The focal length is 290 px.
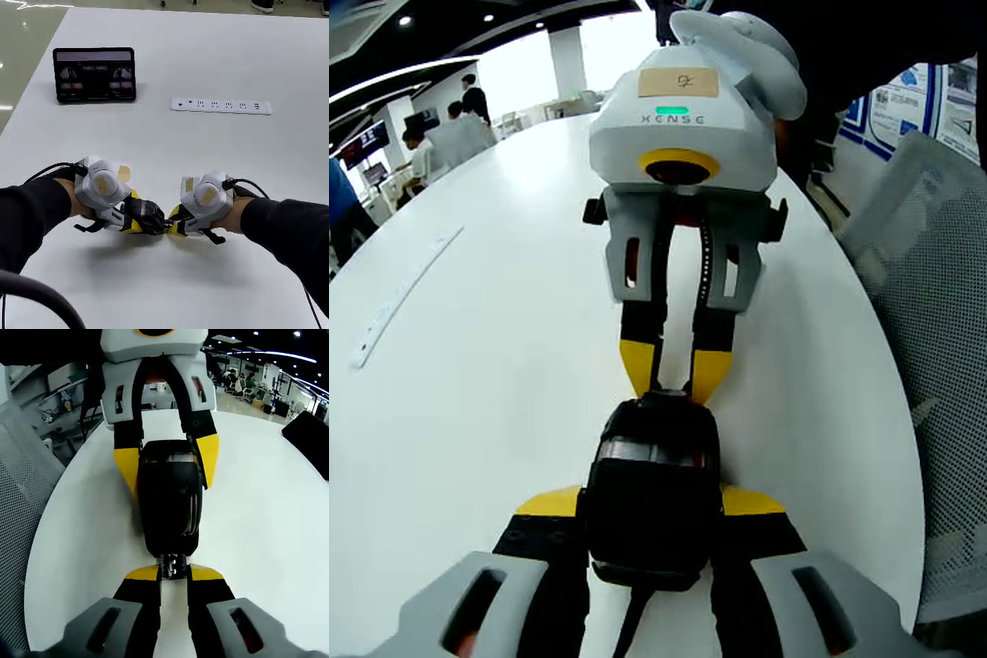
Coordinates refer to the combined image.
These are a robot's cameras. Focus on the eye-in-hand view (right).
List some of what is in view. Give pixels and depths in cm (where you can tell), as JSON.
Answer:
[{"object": "mesh chair", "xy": [981, 358]}, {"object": "case", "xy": [651, 492], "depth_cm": 7.6}]

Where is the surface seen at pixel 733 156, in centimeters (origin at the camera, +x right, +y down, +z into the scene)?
(2.5, -5.9, 8.4)

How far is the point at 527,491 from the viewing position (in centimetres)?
14.9

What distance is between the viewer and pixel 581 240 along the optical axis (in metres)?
0.325

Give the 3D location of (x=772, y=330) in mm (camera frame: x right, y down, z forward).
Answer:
(93, 0, 226)

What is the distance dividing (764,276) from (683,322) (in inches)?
4.07

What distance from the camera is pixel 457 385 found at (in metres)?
0.202

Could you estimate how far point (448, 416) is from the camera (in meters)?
0.183

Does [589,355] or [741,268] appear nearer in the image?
[741,268]

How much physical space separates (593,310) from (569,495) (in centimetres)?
17.7

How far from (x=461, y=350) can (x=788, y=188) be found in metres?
0.533

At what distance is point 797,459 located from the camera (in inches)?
6.16

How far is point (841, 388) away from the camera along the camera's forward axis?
187mm

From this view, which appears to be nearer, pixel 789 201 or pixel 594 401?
pixel 594 401

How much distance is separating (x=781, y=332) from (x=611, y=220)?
0.159 metres

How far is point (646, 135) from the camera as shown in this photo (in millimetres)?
78

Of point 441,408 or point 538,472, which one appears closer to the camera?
point 538,472

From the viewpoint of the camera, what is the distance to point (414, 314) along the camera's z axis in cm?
26.9
